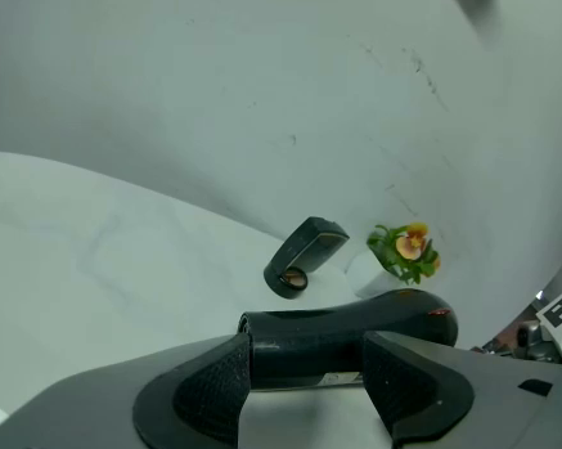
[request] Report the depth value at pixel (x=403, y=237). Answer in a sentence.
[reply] Seen from the camera, pixel (x=403, y=237) lies at a depth of 0.239 m.
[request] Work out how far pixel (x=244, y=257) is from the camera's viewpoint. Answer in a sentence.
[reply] Pixel (x=244, y=257) appears at a camera distance of 0.201 m.
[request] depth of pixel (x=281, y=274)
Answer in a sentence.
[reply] The range from the camera to pixel (x=281, y=274) is 0.176 m.
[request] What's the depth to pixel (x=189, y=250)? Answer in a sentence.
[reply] Judging by eye, pixel (x=189, y=250) is 0.166 m from the camera.
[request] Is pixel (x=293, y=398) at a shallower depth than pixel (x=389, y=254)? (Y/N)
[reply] Y.
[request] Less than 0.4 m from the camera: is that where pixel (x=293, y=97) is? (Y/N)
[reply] Y.
